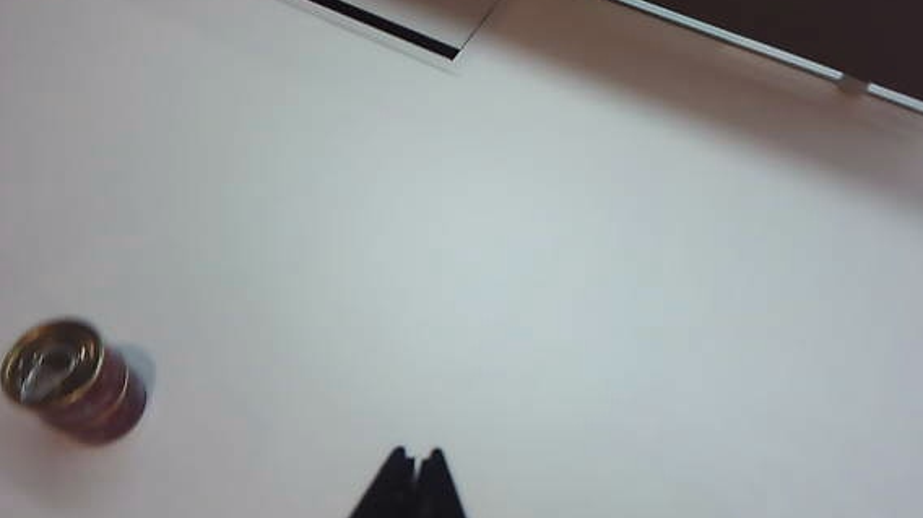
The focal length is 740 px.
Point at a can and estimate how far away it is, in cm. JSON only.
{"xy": [60, 371], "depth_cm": 40.8}
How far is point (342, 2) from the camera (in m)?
0.68
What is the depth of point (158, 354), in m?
0.49
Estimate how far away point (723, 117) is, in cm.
62.0
